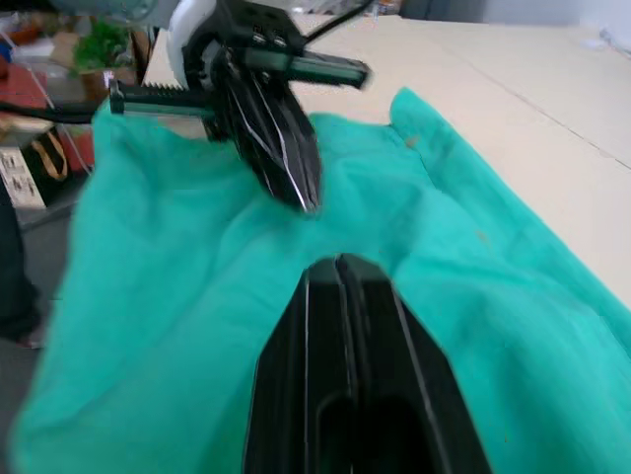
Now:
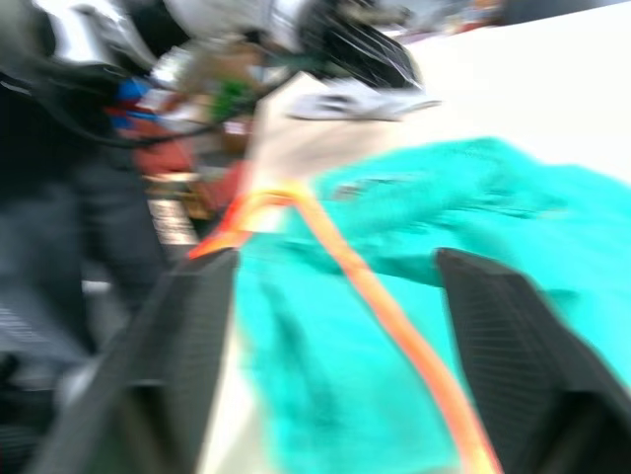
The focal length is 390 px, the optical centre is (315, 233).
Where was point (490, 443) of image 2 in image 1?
on the gripper
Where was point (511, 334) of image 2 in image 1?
on the gripper
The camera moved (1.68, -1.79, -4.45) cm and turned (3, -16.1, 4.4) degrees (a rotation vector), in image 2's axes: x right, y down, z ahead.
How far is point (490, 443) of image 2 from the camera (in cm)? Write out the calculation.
Same point in image 1: it moves with the camera, so can't triangulate
Depth by eye ≈ 7.4 cm
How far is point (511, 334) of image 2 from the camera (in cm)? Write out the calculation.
Same point in image 1: it moves with the camera, so can't triangulate
Depth by eye ≈ 6.5 cm
